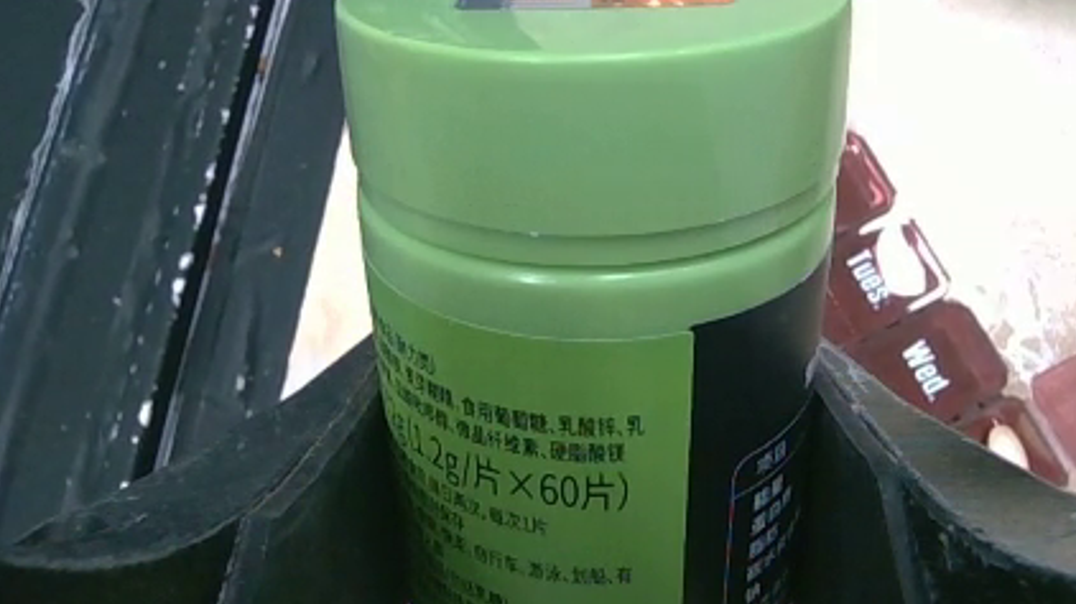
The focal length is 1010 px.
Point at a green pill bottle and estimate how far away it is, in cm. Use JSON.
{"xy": [600, 118], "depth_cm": 7.8}
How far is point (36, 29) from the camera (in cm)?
35.8
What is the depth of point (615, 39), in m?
0.080
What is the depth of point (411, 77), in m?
0.081
